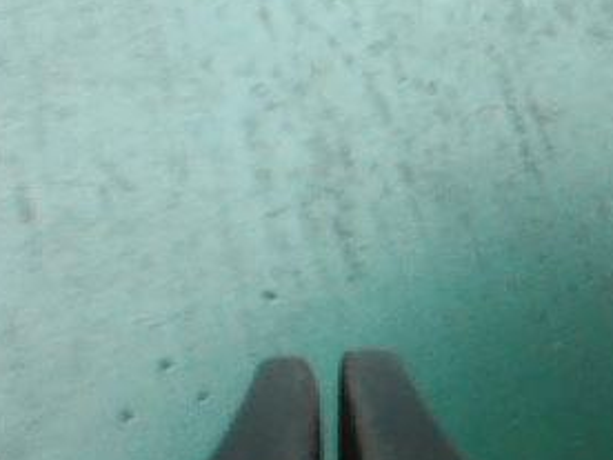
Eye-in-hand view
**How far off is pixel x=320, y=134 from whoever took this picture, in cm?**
27.1 cm

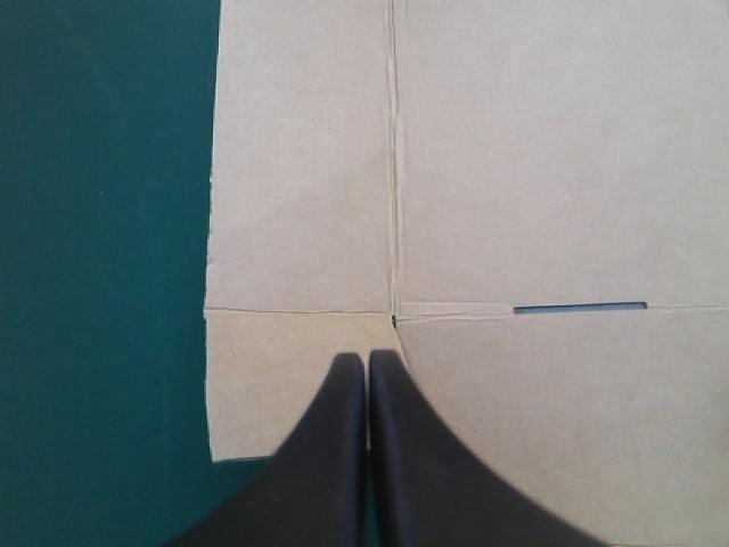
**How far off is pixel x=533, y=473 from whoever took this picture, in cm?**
25.7 cm

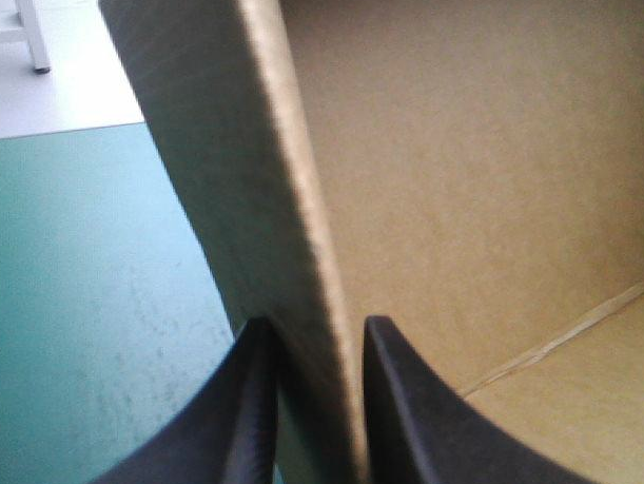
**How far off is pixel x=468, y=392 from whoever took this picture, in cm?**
21.8 cm

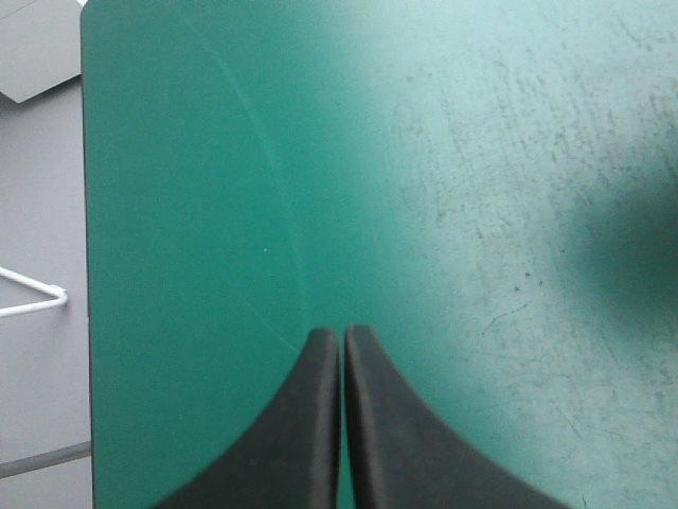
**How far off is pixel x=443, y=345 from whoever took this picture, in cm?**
37.9 cm

